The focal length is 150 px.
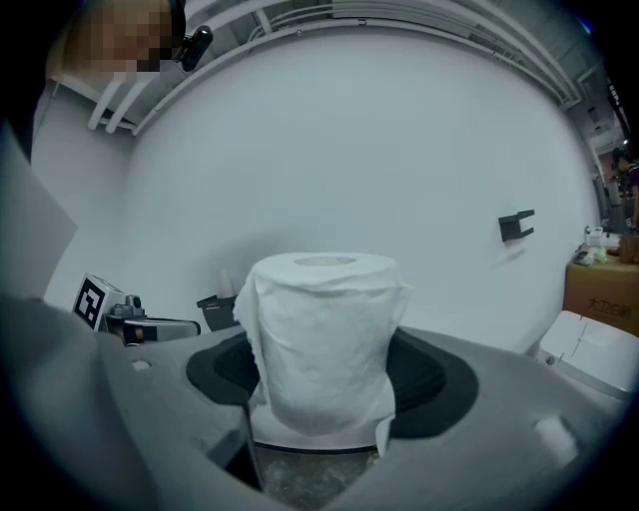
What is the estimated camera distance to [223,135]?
507 millimetres

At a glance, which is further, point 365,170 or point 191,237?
point 191,237

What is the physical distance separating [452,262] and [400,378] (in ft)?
1.744

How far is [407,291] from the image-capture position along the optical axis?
1.386 ft

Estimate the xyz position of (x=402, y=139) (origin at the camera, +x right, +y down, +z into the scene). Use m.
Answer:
(0.299, -0.411, 0.433)

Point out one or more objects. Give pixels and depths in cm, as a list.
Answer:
- roll (321, 328): 5.8 cm

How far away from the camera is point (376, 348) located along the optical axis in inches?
2.65

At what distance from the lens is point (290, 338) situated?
0.192ft

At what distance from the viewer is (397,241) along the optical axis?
0.434 m

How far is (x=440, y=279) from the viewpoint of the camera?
0.414 m

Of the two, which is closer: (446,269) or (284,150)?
(446,269)

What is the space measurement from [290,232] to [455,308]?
62.9 centimetres

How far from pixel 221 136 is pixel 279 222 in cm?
53.3

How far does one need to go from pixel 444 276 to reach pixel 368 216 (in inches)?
12.87

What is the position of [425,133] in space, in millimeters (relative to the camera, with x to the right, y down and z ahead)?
(407, -461, 422)

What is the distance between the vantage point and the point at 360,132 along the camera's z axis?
17.71 inches

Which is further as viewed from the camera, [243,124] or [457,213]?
[243,124]

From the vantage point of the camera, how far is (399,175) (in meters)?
0.435
